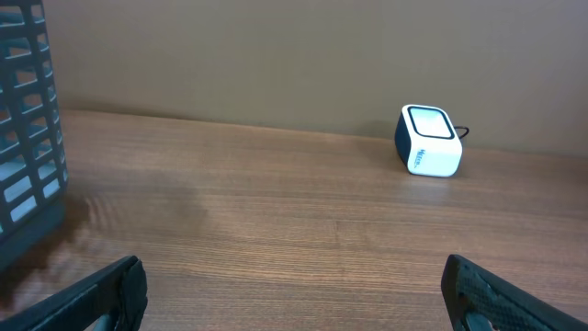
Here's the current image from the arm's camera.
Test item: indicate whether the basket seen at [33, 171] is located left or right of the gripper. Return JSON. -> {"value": "left"}
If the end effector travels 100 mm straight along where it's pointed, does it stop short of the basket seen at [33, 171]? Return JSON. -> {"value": true}
